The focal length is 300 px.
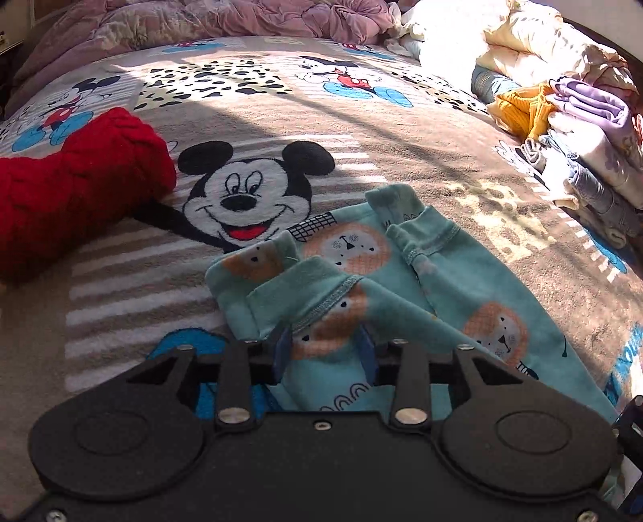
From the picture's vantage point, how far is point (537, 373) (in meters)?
0.156

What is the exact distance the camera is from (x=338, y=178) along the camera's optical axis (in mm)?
290

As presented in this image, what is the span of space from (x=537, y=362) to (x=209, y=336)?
0.727 ft

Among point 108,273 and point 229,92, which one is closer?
point 108,273

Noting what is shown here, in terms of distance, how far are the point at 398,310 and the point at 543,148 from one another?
0.575 m

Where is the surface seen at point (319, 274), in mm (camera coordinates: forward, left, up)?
(172, 2, -9)

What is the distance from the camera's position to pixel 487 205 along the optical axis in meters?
0.325

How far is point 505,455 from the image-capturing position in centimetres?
4.2

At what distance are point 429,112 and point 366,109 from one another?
0.159m

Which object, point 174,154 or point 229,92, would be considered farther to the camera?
point 229,92

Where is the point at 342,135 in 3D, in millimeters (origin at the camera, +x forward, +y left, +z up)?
(357, -24, 157)

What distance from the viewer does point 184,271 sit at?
192 mm

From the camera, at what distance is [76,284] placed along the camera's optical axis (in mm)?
163

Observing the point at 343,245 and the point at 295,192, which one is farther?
the point at 295,192

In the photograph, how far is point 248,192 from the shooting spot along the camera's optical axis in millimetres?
255

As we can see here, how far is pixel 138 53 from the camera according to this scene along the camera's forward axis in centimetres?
62.9

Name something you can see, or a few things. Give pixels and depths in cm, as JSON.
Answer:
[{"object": "red knit", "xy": [76, 189], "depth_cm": 16.8}]

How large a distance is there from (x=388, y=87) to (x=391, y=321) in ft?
1.984
